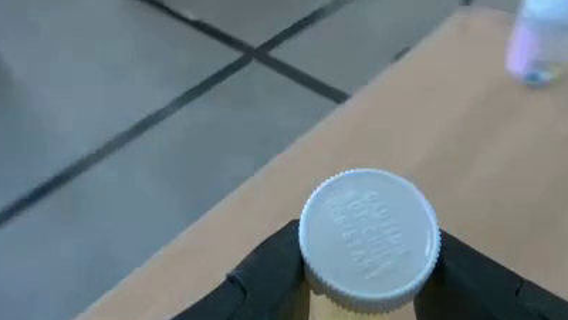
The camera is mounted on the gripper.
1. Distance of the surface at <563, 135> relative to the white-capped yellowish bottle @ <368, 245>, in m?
Roughly 0.208 meters in a straight line.
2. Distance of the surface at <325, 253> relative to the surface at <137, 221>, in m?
Roughly 1.516 meters in a straight line.
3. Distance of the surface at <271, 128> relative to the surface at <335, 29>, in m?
Roughly 0.727 meters in a straight line.
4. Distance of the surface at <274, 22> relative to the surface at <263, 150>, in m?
Roughly 0.894 meters in a straight line.
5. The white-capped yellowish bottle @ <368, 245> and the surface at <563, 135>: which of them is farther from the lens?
It's the surface at <563, 135>.
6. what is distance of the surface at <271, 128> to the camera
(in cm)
Roughly 172.2 centimeters.
